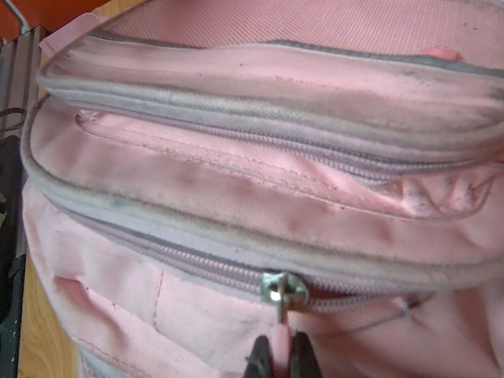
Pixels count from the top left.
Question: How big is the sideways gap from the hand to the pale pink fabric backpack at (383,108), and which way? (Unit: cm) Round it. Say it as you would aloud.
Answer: Right: three centimetres

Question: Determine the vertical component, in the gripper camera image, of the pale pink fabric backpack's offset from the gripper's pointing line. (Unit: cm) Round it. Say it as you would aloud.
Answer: Up: six centimetres

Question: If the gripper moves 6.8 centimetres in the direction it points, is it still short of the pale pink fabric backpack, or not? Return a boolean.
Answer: False

